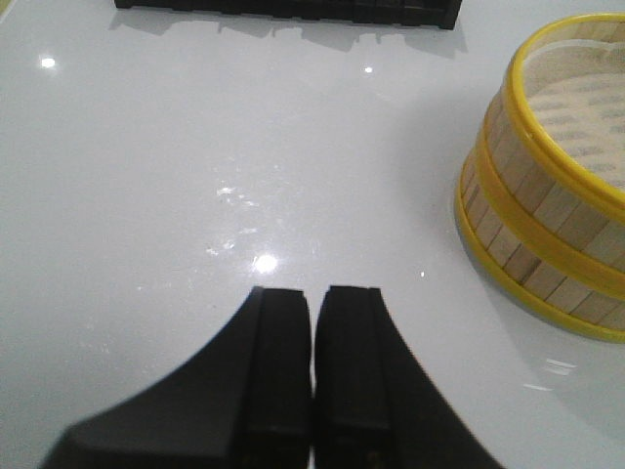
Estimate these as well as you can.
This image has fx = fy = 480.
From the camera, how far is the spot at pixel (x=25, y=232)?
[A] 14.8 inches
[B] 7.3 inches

A

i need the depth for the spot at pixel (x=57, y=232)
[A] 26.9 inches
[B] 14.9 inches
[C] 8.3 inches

B

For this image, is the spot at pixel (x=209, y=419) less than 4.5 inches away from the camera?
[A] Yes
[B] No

A

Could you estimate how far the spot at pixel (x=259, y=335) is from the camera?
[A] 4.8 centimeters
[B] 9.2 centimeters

B

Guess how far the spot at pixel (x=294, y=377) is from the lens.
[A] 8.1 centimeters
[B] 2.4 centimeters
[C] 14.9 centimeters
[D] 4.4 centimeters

A

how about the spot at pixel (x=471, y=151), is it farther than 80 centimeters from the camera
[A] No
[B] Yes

A

